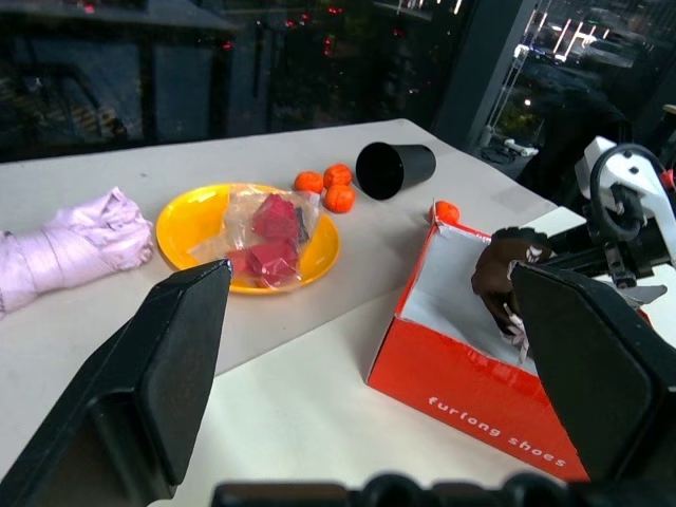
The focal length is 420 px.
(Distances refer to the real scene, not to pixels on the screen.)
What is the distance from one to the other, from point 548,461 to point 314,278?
9.19 inches

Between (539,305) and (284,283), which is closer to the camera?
(539,305)

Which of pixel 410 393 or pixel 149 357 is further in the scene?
pixel 410 393

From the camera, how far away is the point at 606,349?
0.069 m

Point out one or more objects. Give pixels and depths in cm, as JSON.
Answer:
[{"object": "shoebox", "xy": [474, 370], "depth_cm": 27.3}]

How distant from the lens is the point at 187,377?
73 mm

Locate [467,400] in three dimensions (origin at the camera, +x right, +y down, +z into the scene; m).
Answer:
(0.091, 0.102, 0.288)

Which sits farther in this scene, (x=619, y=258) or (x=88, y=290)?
(x=88, y=290)

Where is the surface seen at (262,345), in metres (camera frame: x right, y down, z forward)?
(-0.061, 0.074, 0.337)

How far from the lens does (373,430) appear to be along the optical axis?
0.293m

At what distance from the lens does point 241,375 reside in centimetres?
30.8

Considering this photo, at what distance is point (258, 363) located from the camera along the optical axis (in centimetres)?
32.0

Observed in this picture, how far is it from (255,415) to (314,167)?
39.7cm

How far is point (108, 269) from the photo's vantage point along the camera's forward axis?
0.345 metres

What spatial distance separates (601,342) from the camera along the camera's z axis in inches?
2.76

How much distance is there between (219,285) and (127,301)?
29.1 centimetres

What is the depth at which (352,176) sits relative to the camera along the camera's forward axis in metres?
0.611

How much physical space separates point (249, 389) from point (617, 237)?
258 mm
